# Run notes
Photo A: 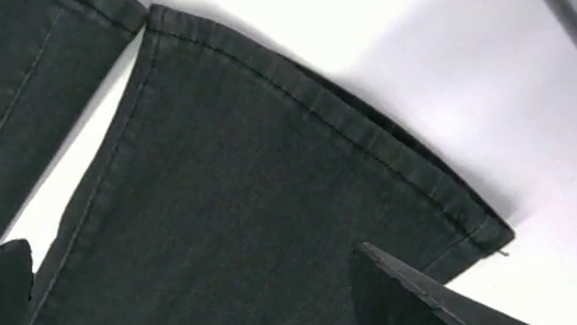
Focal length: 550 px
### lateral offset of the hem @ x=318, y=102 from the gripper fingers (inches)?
Maybe 2.4 in right.

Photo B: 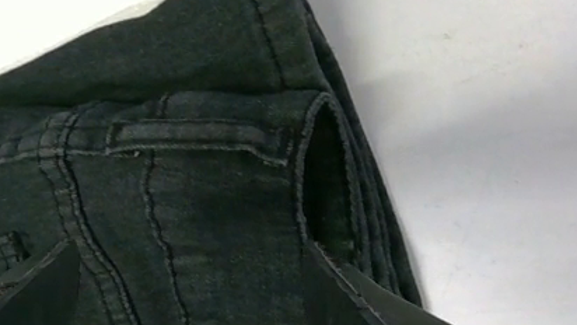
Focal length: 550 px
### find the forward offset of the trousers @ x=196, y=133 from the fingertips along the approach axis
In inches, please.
Approximately 1.8 in.

